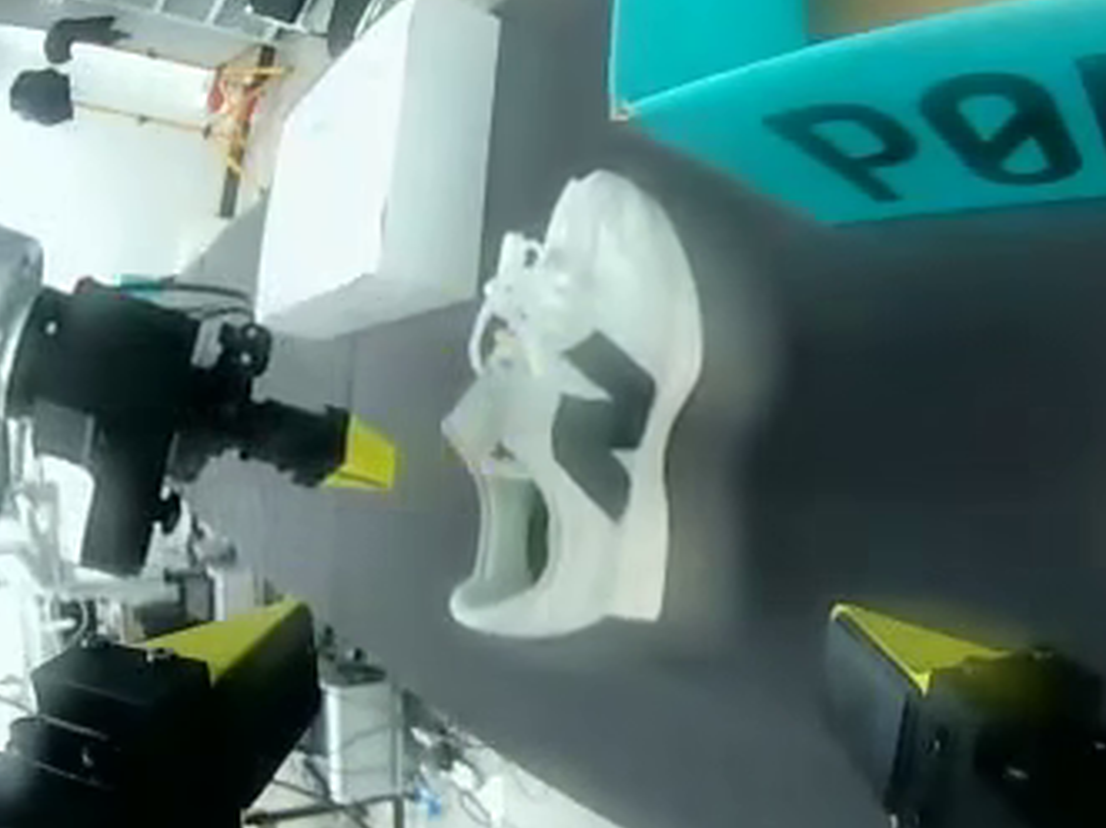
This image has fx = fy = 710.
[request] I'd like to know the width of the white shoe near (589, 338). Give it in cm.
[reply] 12.1 cm.
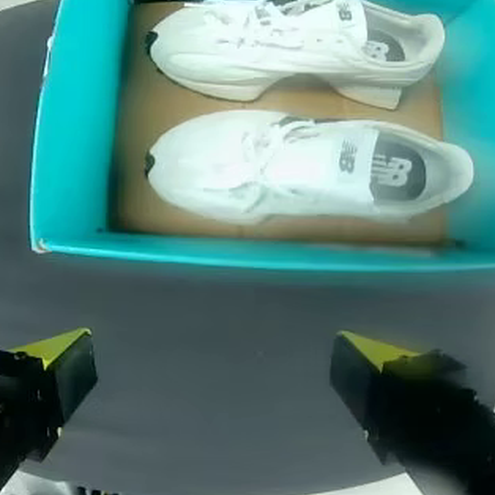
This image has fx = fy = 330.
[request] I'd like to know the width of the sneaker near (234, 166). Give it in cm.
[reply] 7.7 cm.
